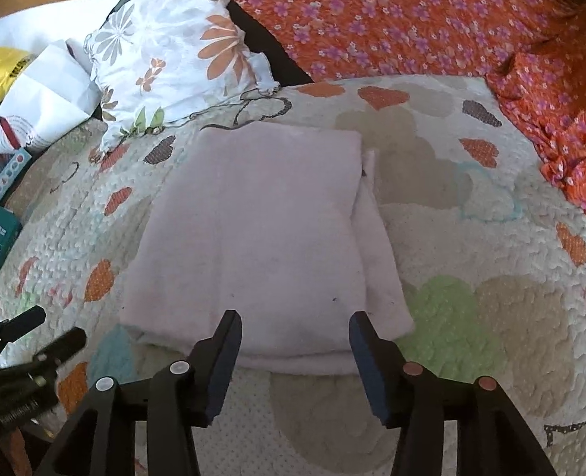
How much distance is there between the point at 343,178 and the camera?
0.219 meters

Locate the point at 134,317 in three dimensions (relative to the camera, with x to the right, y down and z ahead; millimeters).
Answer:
(-111, 55, 156)

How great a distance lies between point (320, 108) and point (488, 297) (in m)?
0.342

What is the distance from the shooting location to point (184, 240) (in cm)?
19.6

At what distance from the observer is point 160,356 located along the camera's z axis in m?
0.182

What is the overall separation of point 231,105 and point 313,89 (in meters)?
0.154

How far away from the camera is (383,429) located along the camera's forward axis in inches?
4.98

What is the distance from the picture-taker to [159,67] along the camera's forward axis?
40.0 centimetres

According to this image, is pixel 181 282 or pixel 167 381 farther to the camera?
pixel 181 282

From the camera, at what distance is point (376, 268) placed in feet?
0.578

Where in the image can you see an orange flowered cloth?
[407,14]

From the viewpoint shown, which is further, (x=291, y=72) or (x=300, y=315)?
(x=291, y=72)

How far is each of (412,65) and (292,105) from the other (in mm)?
286

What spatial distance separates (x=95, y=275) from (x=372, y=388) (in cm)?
33.1

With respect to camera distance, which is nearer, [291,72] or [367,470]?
[367,470]

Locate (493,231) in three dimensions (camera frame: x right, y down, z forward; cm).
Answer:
(19.3, -0.8, 20.2)

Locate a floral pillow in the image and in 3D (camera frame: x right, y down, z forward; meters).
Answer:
(168,49), at (-0.239, -0.367, 0.377)

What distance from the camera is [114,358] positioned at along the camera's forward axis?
186 millimetres

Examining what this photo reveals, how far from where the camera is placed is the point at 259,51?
1.446ft

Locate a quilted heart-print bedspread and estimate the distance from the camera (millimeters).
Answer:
(492, 295), 167 millimeters
